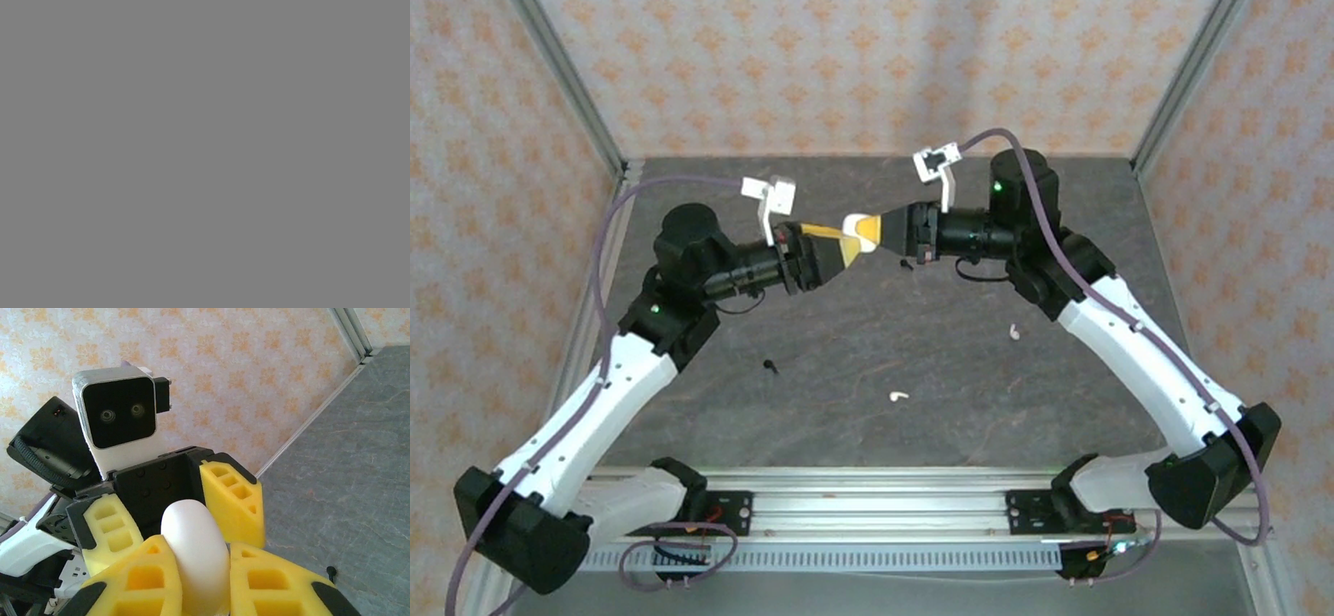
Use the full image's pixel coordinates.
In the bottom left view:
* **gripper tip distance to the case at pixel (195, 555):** 1.7 cm.
